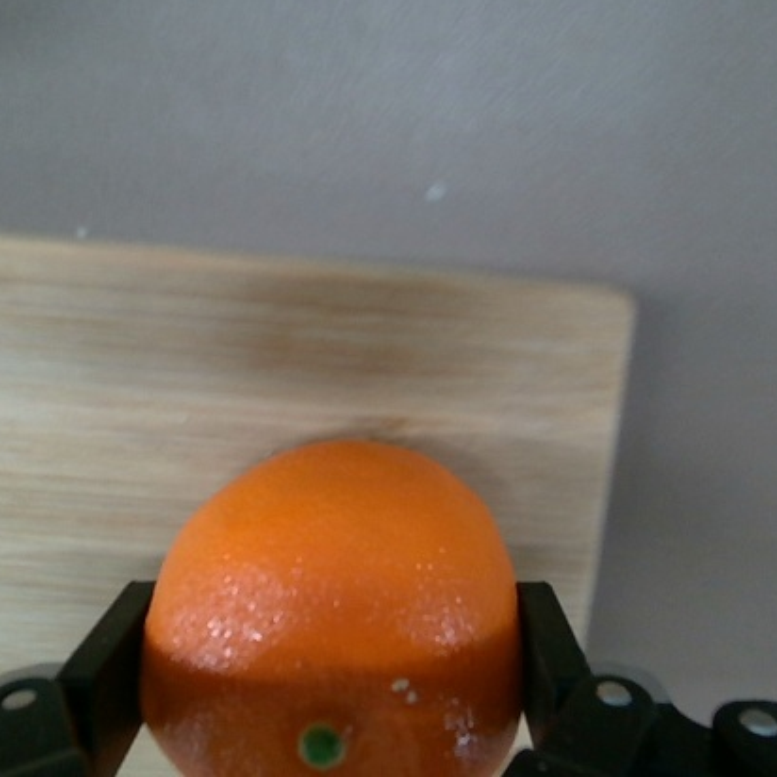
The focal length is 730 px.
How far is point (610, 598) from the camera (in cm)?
20.2
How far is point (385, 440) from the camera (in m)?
0.177
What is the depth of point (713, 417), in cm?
19.2
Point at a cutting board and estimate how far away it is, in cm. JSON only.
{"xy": [8, 413], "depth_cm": 17.5}
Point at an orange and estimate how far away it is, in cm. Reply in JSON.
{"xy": [330, 627], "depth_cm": 12.1}
